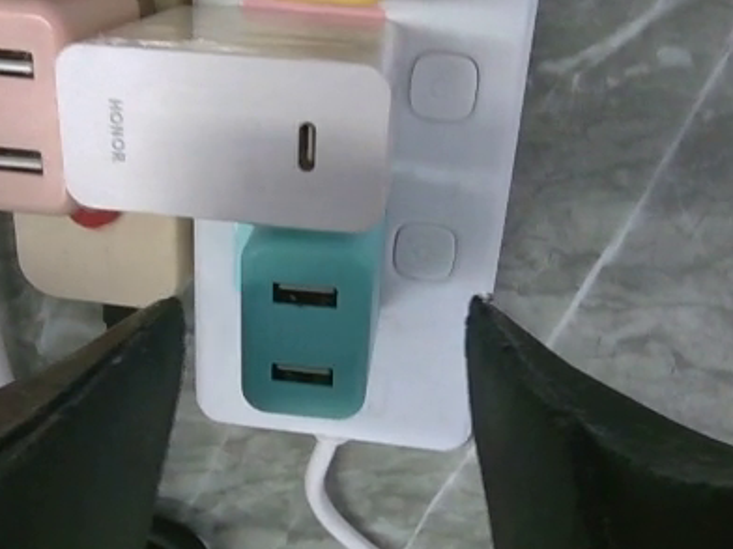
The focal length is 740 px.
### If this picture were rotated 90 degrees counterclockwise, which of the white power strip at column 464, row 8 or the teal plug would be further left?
the white power strip

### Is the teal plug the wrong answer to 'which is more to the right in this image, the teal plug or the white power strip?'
yes

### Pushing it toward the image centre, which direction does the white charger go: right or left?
right

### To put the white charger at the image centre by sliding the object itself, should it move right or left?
right

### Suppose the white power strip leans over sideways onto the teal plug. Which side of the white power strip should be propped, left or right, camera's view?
left

